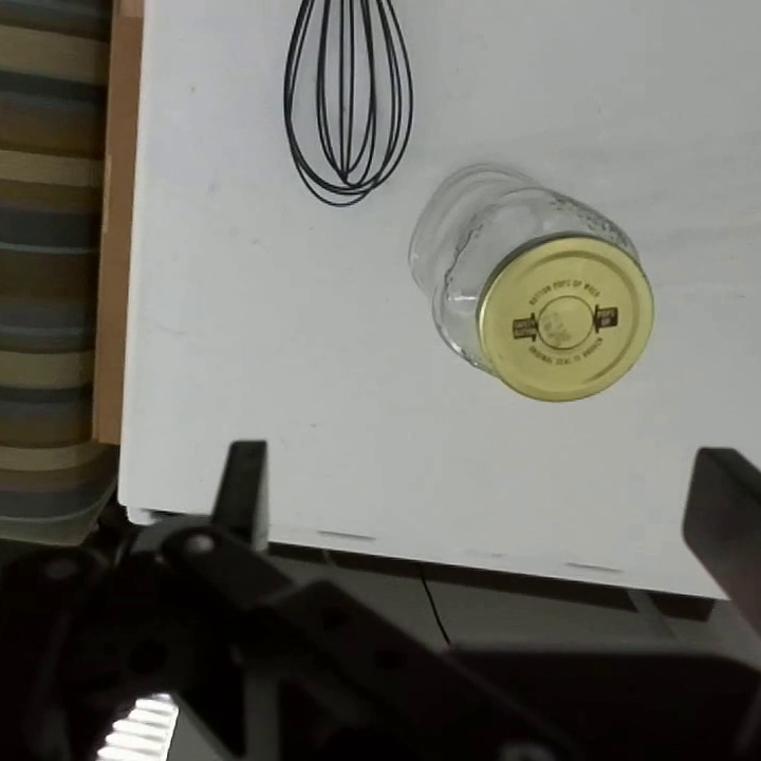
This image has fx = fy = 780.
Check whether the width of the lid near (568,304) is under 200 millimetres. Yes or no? yes
